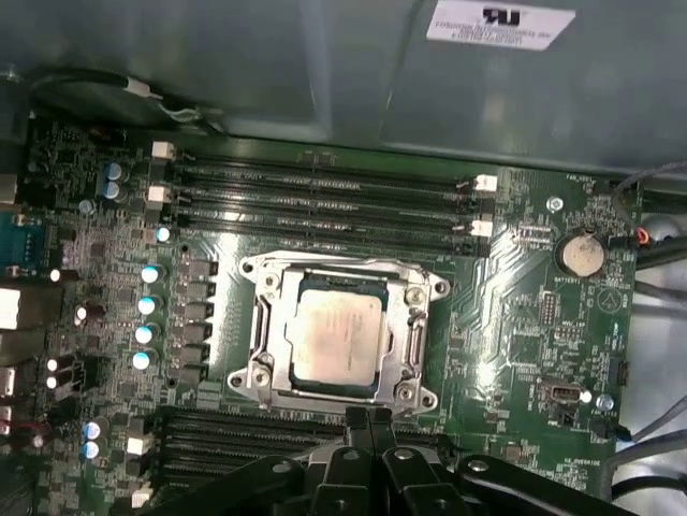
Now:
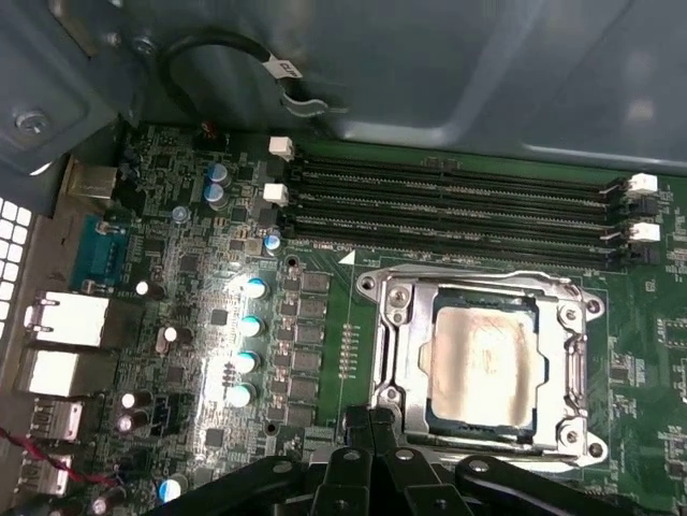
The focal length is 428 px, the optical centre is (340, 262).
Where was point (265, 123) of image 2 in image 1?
[158, 120]
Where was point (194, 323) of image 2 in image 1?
[105, 300]
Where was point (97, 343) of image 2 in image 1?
[14, 327]
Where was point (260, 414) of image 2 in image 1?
[162, 372]
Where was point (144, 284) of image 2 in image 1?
[56, 272]
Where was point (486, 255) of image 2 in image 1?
[352, 242]
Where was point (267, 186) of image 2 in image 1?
[151, 189]
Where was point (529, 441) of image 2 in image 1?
[372, 396]
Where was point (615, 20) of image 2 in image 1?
[398, 77]
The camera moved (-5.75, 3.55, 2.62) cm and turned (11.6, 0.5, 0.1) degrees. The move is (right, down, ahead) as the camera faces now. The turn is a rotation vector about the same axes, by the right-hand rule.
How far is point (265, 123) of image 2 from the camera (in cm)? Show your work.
Same point in image 1: (158, 120)
Lens distortion: small
Without the rotation = (158, 120) rotated by (-11.6, -0.5, -0.1) degrees = (162, 211)
Disparity in x = 162 - 265 = -103 px
Pixels from centre = 162 - 340 = -178 px
Depth = (focal length · move right - pixels from centre · move ahead) / disparity = (428 · (-5.75) - (-178) · 2.62) / (-103) = (-2461 - (-466.36)) / (-103) = -1994.64 / (-103) = 19.4 cm
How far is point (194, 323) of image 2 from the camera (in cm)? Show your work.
Same point in image 1: (105, 300)
Lens distortion: small
Without the rotation = (105, 300) rotated by (-11.6, -0.5, -0.1) degrees = (91, 391)
Disparity in x = 91 - 194 = -103 px
Pixels from centre = 91 - 340 = -249 px
Depth = (focal length · move right - pixels from centre · move ahead) / disparity = (428 · (-5.75) - (-249) · 2.62) / (-103) = (-2461 - (-652.38)) / (-103) = -1808.62 / (-103) = 17.6 cm
